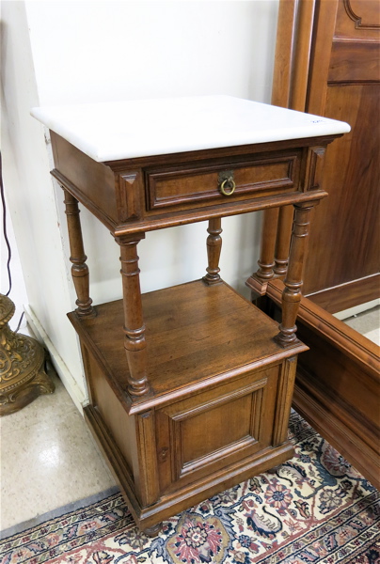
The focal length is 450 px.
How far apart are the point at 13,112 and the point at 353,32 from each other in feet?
3.43

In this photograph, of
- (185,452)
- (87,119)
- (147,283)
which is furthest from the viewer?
(147,283)

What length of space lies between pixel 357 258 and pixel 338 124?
100cm

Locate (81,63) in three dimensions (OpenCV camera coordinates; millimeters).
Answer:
(-265, -533, 1099)

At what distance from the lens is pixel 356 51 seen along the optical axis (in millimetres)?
1386

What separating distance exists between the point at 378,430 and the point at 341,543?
12.3 inches

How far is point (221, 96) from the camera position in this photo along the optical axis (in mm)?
1250

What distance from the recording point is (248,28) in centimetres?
128

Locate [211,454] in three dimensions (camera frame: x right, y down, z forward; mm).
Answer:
(58, 472, 1231)

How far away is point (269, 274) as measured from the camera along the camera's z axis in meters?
1.58

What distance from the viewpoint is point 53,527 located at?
1.23 meters

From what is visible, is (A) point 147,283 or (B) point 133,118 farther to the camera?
(A) point 147,283

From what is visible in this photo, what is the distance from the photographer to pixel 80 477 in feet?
4.50

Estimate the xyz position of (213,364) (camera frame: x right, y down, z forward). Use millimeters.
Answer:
(57, 205, 1124)

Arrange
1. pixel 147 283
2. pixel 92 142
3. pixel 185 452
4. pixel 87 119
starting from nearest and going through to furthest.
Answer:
1. pixel 92 142
2. pixel 87 119
3. pixel 185 452
4. pixel 147 283

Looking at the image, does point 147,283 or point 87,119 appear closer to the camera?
point 87,119

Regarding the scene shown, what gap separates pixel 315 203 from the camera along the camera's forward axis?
1.00 metres

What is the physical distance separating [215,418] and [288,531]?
374 millimetres

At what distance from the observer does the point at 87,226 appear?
4.21ft

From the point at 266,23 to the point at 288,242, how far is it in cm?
67

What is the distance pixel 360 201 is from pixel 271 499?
108 cm

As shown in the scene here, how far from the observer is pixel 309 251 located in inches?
65.5

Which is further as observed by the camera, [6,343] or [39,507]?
[6,343]
